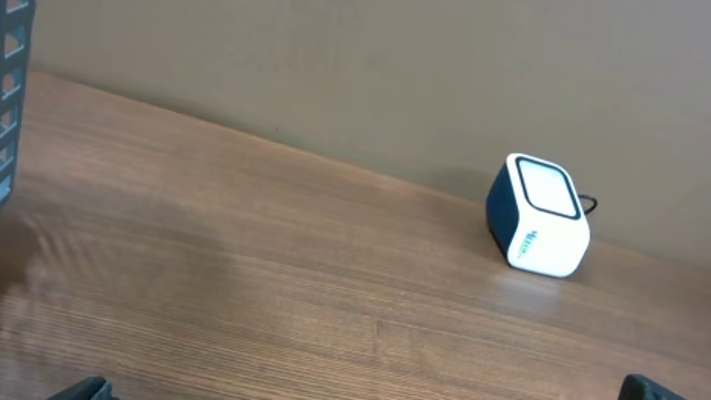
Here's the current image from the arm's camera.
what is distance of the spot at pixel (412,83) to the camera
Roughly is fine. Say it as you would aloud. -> six hundred one millimetres
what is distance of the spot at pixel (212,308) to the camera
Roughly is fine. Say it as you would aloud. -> three hundred forty-one millimetres
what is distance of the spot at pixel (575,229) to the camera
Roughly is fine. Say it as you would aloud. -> five hundred seventeen millimetres
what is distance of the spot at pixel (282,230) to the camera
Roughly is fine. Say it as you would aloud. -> four hundred fifty-one millimetres
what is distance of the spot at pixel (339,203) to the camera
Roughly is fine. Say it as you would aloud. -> five hundred thirty-two millimetres
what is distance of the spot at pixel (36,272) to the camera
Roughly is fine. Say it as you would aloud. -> three hundred twenty-one millimetres
